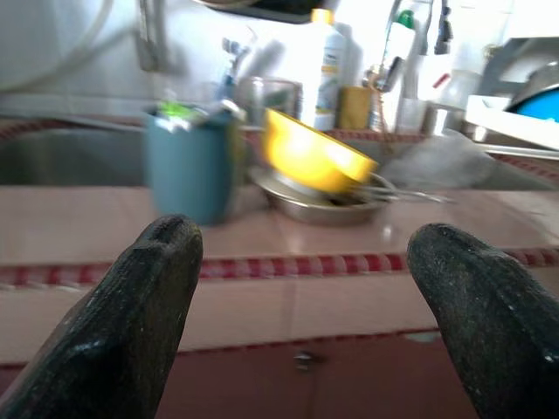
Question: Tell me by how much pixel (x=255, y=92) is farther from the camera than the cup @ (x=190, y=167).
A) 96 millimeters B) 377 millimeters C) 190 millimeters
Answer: B) 377 millimeters

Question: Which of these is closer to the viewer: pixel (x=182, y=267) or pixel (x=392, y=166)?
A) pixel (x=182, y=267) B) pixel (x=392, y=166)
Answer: A) pixel (x=182, y=267)

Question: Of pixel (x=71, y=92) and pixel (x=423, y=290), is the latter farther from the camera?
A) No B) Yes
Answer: A) No

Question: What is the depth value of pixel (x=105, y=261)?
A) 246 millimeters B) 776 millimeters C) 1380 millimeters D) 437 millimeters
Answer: A) 246 millimeters

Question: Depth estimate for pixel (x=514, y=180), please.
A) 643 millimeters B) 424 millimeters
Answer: A) 643 millimeters

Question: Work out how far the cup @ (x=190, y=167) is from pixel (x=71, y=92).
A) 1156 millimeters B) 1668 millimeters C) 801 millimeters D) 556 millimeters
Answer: D) 556 millimeters

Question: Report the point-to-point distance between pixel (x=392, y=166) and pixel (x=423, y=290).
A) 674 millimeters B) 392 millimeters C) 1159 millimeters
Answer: A) 674 millimeters

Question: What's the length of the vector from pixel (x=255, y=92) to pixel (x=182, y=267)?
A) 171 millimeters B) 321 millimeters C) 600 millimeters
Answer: C) 600 millimeters

